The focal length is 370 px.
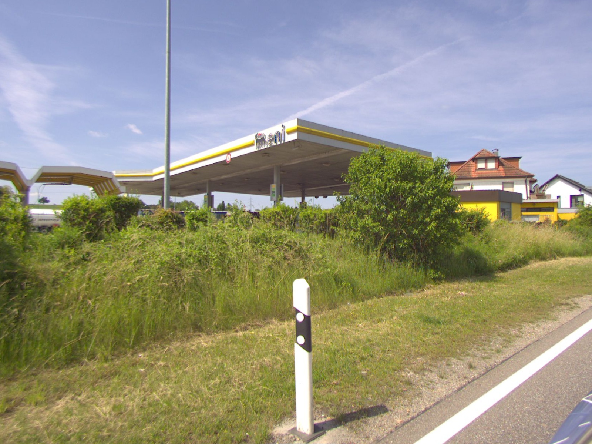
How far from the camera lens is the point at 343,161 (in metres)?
24.6

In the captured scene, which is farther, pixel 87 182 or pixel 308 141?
pixel 87 182

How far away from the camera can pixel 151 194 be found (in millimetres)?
46818

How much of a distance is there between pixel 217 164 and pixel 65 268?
20.6 metres

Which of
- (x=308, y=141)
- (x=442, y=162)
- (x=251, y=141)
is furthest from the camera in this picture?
(x=251, y=141)

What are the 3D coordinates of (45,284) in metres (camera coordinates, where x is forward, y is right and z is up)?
(5.07, -3.43, -0.83)

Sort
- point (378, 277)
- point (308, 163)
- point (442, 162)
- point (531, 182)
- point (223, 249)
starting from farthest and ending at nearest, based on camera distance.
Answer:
1. point (531, 182)
2. point (308, 163)
3. point (442, 162)
4. point (378, 277)
5. point (223, 249)

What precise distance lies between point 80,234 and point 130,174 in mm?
30117

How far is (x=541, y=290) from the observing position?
7.75m

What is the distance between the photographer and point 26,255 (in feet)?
17.4

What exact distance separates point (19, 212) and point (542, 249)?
1623cm

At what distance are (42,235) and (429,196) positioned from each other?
8.03 metres

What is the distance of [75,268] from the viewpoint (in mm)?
5051

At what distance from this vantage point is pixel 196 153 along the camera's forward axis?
1029 inches

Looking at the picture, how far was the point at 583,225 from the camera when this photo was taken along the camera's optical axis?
70.3 feet

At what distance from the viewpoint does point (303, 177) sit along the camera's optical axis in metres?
32.6

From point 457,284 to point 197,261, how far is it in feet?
20.3

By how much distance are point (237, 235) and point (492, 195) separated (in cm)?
3009

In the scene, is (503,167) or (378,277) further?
(503,167)

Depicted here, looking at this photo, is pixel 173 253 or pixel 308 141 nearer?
pixel 173 253

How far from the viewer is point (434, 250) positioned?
9.74 metres

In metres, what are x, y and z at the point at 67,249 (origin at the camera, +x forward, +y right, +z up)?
(5.48, -3.38, -0.40)

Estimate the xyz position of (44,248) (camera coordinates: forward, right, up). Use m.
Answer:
(5.82, -3.96, -0.40)
